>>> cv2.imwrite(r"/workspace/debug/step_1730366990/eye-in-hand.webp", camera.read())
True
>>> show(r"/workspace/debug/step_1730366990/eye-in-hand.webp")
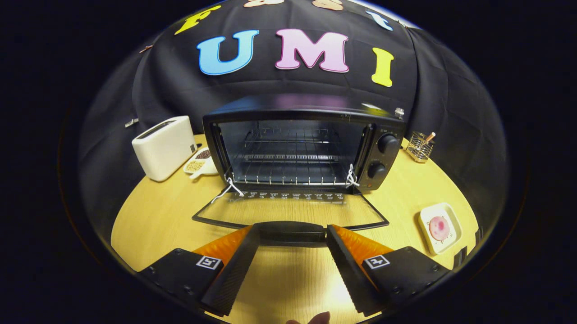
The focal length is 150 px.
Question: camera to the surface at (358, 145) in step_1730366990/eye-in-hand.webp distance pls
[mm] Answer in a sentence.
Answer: Its depth is about 241mm.

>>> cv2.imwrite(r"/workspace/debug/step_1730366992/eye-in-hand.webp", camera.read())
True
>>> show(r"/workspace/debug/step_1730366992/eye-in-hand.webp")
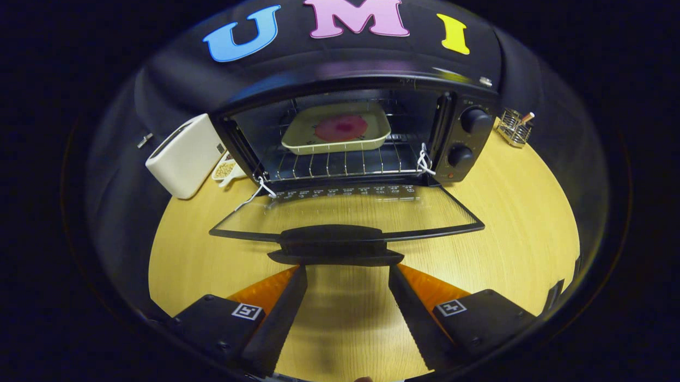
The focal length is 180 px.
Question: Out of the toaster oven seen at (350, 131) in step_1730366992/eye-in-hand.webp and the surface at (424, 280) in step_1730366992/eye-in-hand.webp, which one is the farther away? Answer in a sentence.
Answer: The toaster oven seen at (350, 131) in step_1730366992/eye-in-hand.webp is further away.

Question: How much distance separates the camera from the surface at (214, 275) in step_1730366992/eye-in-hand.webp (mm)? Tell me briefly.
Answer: Looks like 201mm.

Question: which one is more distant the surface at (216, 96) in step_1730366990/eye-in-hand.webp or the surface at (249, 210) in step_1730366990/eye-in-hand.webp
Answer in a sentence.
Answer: The surface at (216, 96) in step_1730366990/eye-in-hand.webp lies farther out.

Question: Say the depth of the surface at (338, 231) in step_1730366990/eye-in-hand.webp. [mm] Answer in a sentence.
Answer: It's roughly 124mm from the lens.

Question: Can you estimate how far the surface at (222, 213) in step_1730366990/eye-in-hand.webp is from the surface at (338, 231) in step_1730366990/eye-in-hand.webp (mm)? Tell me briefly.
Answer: Straight line: 238mm.

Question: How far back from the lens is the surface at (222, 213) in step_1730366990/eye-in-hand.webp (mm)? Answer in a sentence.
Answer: It's about 266mm away.

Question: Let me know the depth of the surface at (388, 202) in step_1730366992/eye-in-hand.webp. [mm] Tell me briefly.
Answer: Roughly 250mm from the viewpoint.

